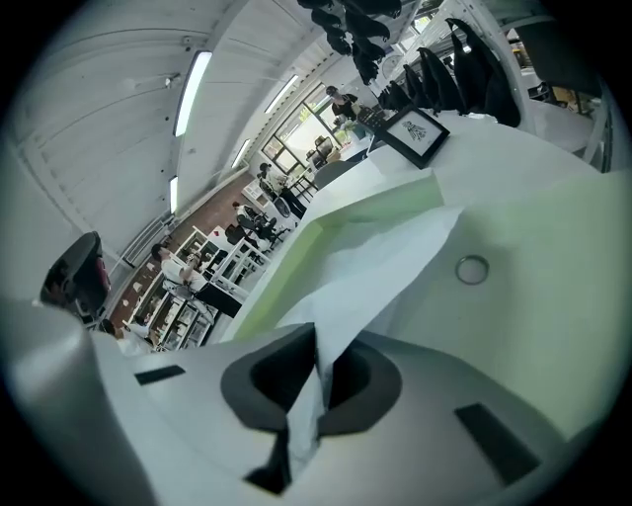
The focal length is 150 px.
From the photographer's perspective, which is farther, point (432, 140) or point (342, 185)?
point (342, 185)

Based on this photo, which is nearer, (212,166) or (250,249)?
(250,249)

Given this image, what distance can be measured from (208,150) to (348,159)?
3605 mm

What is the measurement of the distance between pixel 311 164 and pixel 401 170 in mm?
3756

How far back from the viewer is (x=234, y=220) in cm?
449.6

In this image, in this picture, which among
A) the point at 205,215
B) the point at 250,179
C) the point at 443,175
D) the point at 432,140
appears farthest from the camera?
the point at 250,179

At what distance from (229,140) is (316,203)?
4.400m

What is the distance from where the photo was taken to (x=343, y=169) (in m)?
0.992

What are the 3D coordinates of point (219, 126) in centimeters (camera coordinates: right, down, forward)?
(-206.6, -266.4, 233.9)

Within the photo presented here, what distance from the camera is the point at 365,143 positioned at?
1219mm

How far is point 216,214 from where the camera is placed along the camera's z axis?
165.92 inches

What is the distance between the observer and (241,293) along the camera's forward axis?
2123mm

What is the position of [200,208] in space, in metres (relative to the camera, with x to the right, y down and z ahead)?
(-3.630, -1.334, 3.968)

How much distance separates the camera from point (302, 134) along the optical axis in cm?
430.5

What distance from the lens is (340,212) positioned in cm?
21.1

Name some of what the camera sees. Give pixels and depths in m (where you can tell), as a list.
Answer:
- small ring (471,270)
- paper (385,262)
- tray (370,210): 0.183 m

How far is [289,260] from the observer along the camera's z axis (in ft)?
0.777

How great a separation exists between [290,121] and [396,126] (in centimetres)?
559.2
